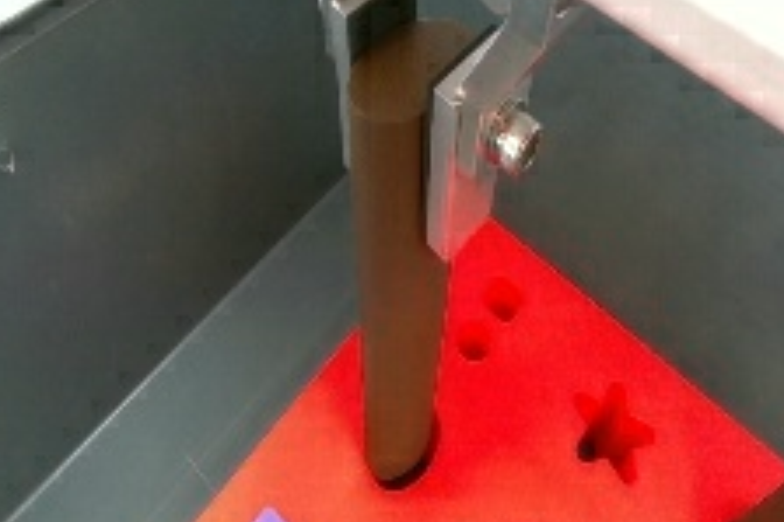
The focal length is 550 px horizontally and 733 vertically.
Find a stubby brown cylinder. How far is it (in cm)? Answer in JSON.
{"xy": [404, 285], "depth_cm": 14.7}
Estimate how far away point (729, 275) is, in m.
0.274
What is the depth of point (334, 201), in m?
0.377
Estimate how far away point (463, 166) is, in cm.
11.5
